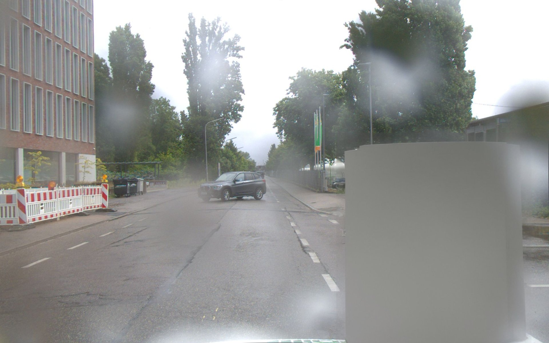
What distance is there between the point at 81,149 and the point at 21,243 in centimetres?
2705

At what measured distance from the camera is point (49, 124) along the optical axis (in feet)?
103

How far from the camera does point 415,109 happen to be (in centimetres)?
2254

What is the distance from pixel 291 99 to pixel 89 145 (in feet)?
67.8

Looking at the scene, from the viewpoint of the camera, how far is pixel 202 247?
340 inches

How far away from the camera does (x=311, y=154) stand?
1861 inches

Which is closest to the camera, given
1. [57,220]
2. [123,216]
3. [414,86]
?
[57,220]

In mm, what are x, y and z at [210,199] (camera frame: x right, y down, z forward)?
(-3554, 1532, 23965)

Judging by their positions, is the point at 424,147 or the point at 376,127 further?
the point at 376,127

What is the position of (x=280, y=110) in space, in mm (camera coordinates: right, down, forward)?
(126, -6012, 50119)

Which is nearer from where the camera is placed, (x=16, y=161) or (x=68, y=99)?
(x=16, y=161)

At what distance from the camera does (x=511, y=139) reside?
734 inches

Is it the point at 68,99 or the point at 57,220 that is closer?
the point at 57,220

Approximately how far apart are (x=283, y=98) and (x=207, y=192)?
2709 cm

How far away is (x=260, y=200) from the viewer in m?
22.9

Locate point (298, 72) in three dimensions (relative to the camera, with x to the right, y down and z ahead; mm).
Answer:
(2053, -9918, 49852)

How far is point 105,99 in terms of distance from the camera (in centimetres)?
7662

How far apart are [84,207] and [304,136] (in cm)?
3215

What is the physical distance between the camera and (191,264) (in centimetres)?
699

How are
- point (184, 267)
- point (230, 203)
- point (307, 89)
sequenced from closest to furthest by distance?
point (184, 267)
point (230, 203)
point (307, 89)

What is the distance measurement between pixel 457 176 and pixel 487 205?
15.0 ft

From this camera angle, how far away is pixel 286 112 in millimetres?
47481

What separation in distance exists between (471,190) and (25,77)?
26275 millimetres
